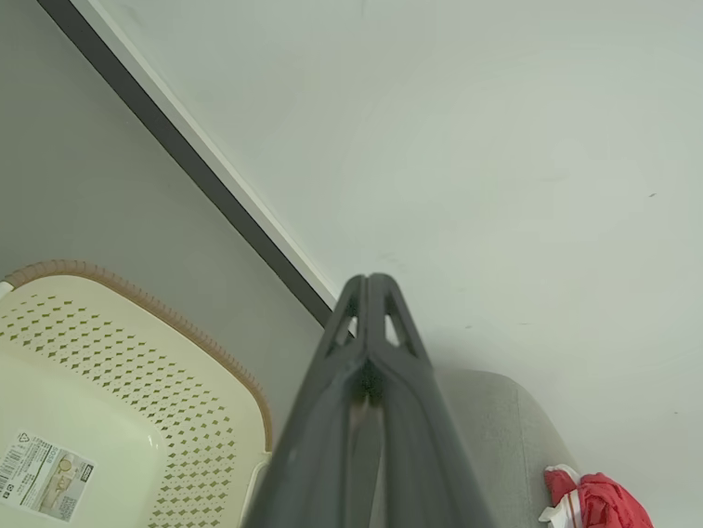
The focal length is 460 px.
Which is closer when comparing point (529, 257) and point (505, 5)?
point (505, 5)

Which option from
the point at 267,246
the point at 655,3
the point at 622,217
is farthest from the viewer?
the point at 267,246

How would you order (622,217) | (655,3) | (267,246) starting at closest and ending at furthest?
(655,3) < (622,217) < (267,246)

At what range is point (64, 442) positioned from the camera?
449mm

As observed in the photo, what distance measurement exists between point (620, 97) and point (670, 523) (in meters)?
1.334

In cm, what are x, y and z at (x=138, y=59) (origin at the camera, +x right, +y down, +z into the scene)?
(-26.2, -25.1, 54.9)

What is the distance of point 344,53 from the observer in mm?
504

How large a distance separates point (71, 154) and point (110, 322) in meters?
0.246

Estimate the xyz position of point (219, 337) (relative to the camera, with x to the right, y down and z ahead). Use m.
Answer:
(-0.185, 0.104, 0.646)

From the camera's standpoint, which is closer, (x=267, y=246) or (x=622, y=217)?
(x=622, y=217)

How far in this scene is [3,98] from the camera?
473 mm

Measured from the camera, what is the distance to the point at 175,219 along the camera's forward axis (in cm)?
63.6

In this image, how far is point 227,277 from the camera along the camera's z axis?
2.268 feet

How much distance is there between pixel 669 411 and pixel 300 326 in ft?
2.422

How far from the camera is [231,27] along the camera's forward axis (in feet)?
1.654

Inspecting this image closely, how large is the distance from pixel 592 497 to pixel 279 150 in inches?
23.51

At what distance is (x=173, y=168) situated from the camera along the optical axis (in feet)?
2.153

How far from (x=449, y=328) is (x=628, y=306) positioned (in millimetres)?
287

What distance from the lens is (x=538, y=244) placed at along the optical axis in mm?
650

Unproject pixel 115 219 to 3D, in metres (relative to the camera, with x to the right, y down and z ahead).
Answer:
(-0.288, -0.054, 0.555)

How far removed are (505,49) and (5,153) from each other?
0.537m

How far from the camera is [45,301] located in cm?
36.6

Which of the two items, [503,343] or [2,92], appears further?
[503,343]
